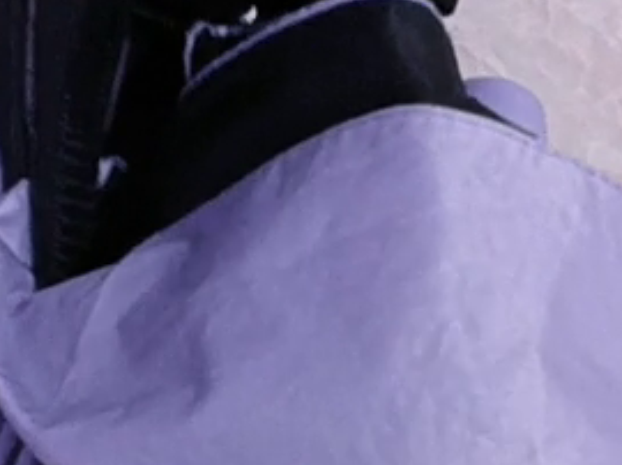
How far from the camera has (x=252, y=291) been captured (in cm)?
9.3

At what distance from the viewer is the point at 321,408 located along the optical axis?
8.4 centimetres

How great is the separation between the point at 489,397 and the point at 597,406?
0.048ft

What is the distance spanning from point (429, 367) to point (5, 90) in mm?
86

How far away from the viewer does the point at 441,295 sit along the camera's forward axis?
8.6 centimetres

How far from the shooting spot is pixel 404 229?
0.09 m

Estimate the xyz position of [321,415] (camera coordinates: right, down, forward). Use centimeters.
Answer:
(0.1, 1.9, 8.3)

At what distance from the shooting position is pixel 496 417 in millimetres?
81

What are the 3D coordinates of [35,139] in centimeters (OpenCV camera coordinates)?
(-4.5, -1.6, 12.8)

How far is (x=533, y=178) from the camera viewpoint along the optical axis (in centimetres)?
9.6

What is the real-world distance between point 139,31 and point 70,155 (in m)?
0.02

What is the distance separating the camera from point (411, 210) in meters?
0.09

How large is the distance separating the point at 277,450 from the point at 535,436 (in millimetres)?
27

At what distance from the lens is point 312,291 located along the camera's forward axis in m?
0.09

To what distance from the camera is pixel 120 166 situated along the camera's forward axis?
0.13 metres

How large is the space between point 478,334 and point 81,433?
47 mm

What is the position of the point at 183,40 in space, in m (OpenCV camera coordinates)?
(-0.021, -0.031, 0.128)
